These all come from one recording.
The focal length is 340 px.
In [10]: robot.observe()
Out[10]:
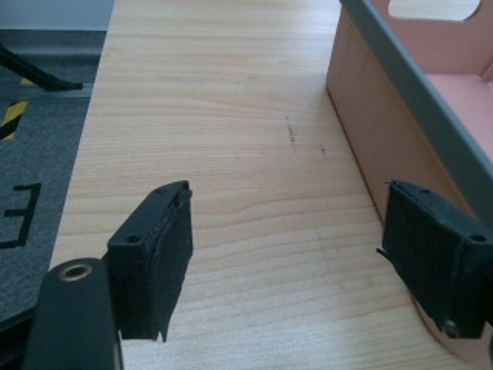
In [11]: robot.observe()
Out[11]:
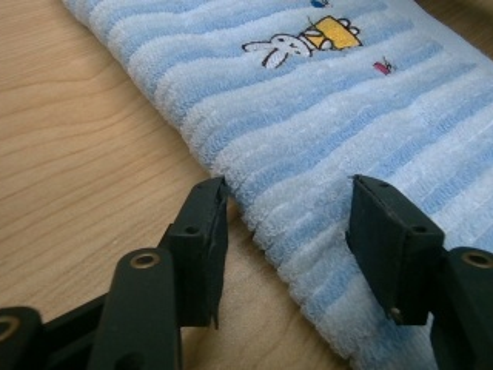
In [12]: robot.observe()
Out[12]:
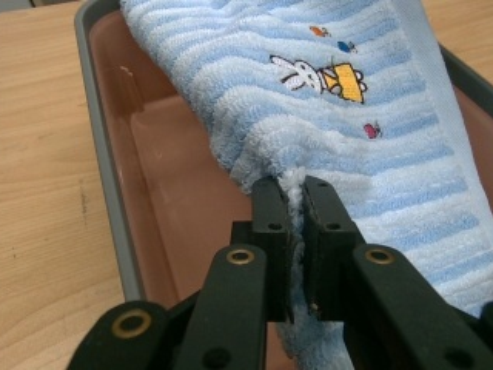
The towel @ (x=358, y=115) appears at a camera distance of 14.6 cm.
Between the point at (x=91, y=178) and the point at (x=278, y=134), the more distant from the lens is the point at (x=91, y=178).
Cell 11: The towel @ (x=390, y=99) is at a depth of 13.2 cm.
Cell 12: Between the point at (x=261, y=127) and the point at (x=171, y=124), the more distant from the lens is the point at (x=171, y=124).
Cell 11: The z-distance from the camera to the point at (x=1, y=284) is 9.9 cm.
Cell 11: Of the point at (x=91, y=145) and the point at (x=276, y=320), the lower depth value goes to the point at (x=276, y=320).
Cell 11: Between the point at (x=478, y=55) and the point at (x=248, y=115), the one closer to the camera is the point at (x=248, y=115).
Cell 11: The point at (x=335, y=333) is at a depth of 8.1 cm.
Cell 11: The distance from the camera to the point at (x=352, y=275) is 8.7 cm.
